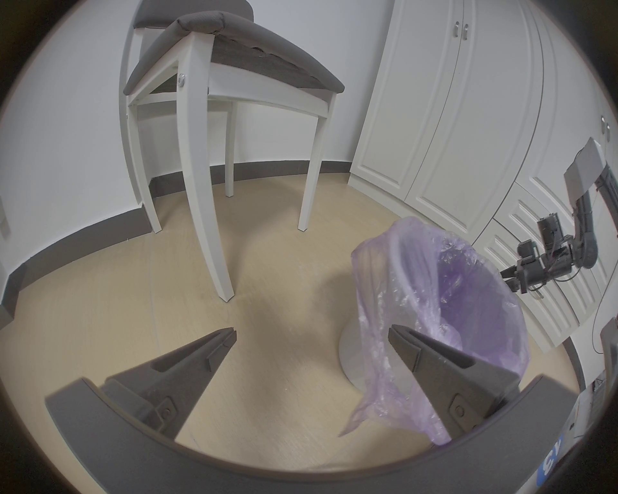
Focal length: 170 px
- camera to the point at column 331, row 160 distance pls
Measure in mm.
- I'd estimate 1097 millimeters.
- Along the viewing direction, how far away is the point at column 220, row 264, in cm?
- The camera is 26.0 centimeters from the point at column 220, row 264.
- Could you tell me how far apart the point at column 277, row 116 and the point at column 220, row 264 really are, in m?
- I'd say 0.813 meters.
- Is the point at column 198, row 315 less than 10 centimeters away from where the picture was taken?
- Nope
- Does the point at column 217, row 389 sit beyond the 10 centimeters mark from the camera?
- Yep
